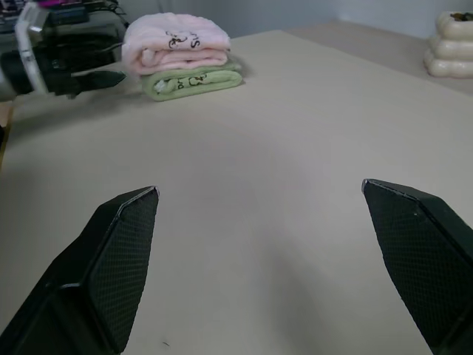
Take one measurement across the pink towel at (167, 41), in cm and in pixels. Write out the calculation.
Physical size: about 15.5 cm
Edge pixels: (122, 48), (226, 34)
Size in pixels = sqrt((226 - 122)^2 + (48 - 34)^2) = 105 px
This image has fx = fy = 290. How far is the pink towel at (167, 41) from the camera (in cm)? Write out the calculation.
Depth = focal length * physical size / size in pixels = 290 * 15.5 / 105 = 42.8 cm
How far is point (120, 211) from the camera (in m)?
0.072
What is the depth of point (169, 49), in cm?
42.8
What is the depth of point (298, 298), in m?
0.179
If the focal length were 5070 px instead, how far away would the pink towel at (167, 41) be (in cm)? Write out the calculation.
Depth = focal length * physical size / size in pixels = 5070 * 15.5 / 105 = 748.4 cm
